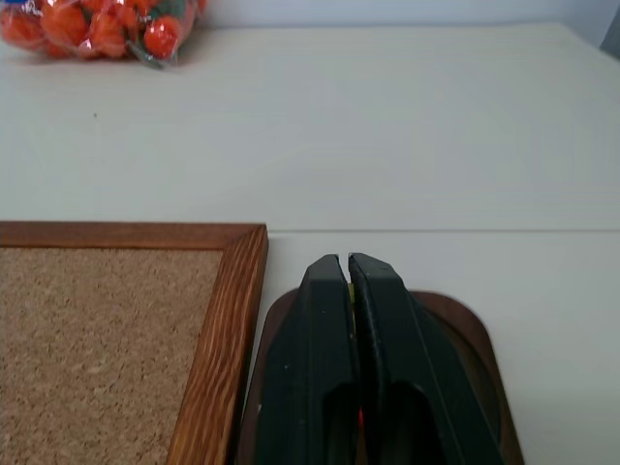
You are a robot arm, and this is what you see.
> Guess how far the tray located at column 465, row 329 is from the lens. I need it in cm.
15.2 cm.
> The spot at pixel column 48, row 281 to the tray located at column 465, row 329, how far? I need it in cm.
18.6 cm.
> is the spot at pixel column 224, row 257 further away than 30 cm from cam
Yes or no?
No.
> Checking: how far is the spot at pixel column 173, row 314 from my camera right now? I need it in cm.
16.3 cm.
> Depth to the spot at pixel column 300, row 241, please. I need it in cm.
20.9 cm.
